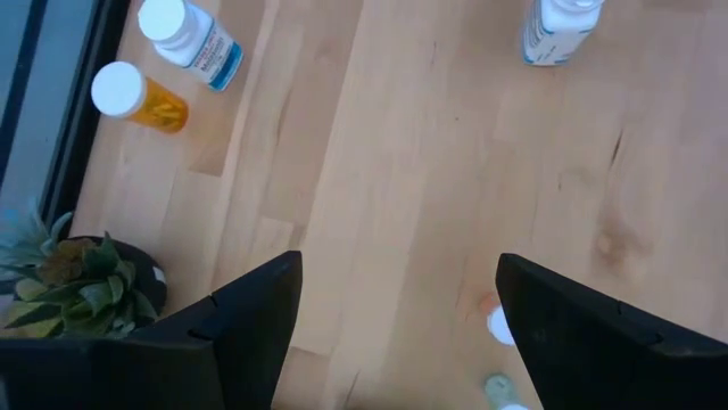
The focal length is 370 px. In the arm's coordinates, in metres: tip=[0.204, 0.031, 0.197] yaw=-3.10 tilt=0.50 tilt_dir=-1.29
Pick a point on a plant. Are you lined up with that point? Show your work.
Plant: at (68, 273)
Spot straight below the gripper: (412, 263)
Offset right in the image ≈ -0.239 m
Offset up in the image ≈ -0.005 m
Image right, in the arm's axes = (cos(yaw), sin(yaw)) = (cos(-3.10), sin(-3.10)) = (-0.999, -0.042)
Image up, in the arm's axes = (-sin(yaw), cos(yaw)) = (0.042, -0.999)
Move = offset right × image right + offset up × image up = -0.239 × (-0.999, -0.042) + (-0.005) × (0.042, -0.999) = (0.239, 0.015) m
New position = tip + move = (0.204, 0.031) + (0.239, 0.015) = (0.443, 0.046) m
Length of the move = √(0.239² + 0.015²) = 0.239 m
Lined up (within 0.02 m)? 0.239 ≥ 0.02, so no
